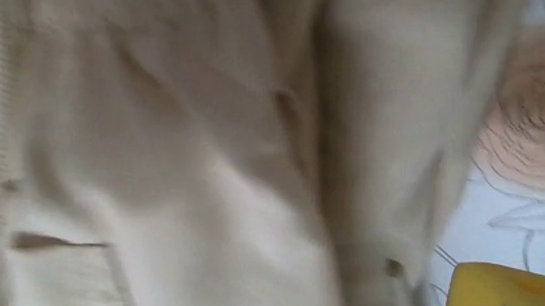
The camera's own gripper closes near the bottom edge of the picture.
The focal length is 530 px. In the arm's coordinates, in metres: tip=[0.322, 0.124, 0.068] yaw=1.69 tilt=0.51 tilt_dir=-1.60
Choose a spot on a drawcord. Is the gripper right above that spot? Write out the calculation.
Drawcord: at (402, 294)
Going straight down, the gripper lands at: (225, 278)
Offset right in the image ~ 0.027 m
Offset up in the image ~ -0.030 m
Image right, in the arm's axes = (cos(yaw), sin(yaw)) = (cos(1.69), sin(1.69)) = (-0.119, 0.993)
Image up, in the arm's axes = (-sin(yaw), cos(yaw)) = (-0.993, -0.119)
Move = offset right * image right + offset up * image up = 0.027 * (-0.119, 0.993) + (-0.030) * (-0.993, -0.119) = (0.027, 0.030) m
Target = tip + move = (0.322, 0.124) + (0.027, 0.030) = (0.349, 0.154) m
Length of the move = sqrt(0.027**2 + 0.030**2) = 0.040 m
Lined up (within 0.02 m)? 0.040 >= 0.02, so no
